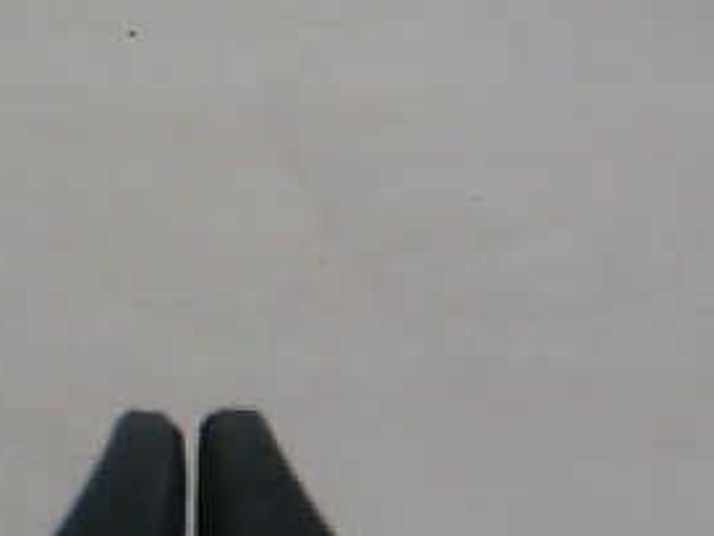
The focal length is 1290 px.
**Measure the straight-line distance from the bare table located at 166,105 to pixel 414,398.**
Roughly 172 millimetres

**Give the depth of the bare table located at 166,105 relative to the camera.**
Roughly 503 millimetres

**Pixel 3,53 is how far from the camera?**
Roughly 511 millimetres

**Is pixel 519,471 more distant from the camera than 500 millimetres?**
No

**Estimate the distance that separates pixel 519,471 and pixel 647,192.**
Roughly 166 millimetres

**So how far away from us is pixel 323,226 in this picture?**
Roughly 460 millimetres

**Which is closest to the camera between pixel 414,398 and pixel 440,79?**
Pixel 414,398

